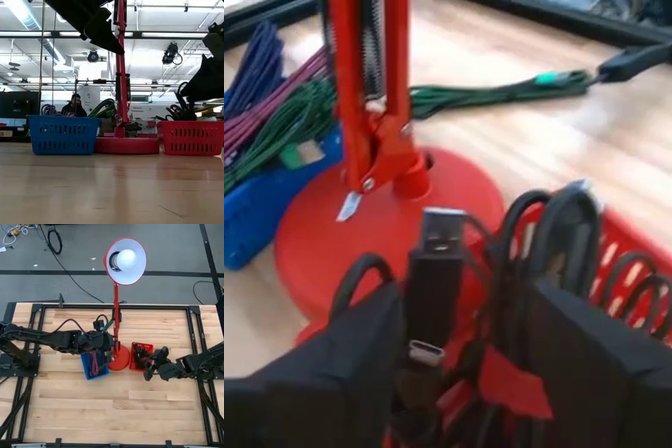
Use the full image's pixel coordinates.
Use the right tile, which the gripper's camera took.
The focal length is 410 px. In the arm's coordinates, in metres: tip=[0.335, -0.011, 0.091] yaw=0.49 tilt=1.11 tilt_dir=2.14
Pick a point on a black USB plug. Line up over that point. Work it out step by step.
Black USB plug: at (432, 286)
Where the gripper would land: (477, 354)
Offset right in the image: about -0.011 m
Offset up in the image: about 0.011 m
Image right, in the arm's axes = (cos(yaw), sin(yaw)) = (cos(0.49), sin(0.49)) = (0.882, 0.471)
Image up, in the arm's axes = (-sin(yaw), cos(yaw)) = (-0.471, 0.882)
Move = offset right * image right + offset up * image up = -0.011 * (0.882, 0.471) + 0.011 * (-0.471, 0.882) = (-0.015, 0.005) m
Goal = tip + move = (0.335, -0.011) + (-0.015, 0.005) = (0.320, -0.006) m
Distance to move = sqrt((-0.015)^2 + 0.005^2) = 0.016 m
Lined up already (within 0.02 m)? 0.016 < 0.02, so yes
